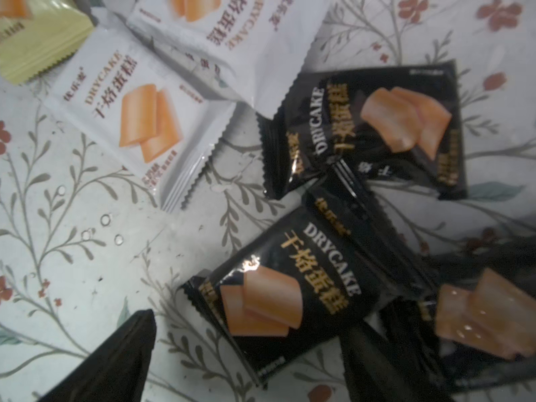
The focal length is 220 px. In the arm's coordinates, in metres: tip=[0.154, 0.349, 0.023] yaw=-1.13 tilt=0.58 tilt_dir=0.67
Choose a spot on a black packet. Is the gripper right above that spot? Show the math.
Black packet: pixel (317, 130)
Where the gripper would land: (246, 325)
Error right in the image ≈ 0.030 m
Error up in the image ≈ 0.076 m
Image right, in the arm's axes = (cos(yaw), sin(yaw)) = (cos(-1.13), sin(-1.13)) = (0.427, -0.904)
Image up, in the arm's axes = (-sin(yaw), cos(yaw)) = (0.904, 0.427)
Move = error right * image right + error up * image up = 0.030 * (0.427, -0.904) + 0.076 * (0.904, 0.427) = (0.082, 0.005) m
New position = tip + move = (0.154, 0.349) + (0.082, 0.005) = (0.236, 0.354) m
Distance to move = sqrt(0.082^2 + 0.005^2) = 0.082 m
Lined up (within 0.02 m)? 0.082 >= 0.02, so no
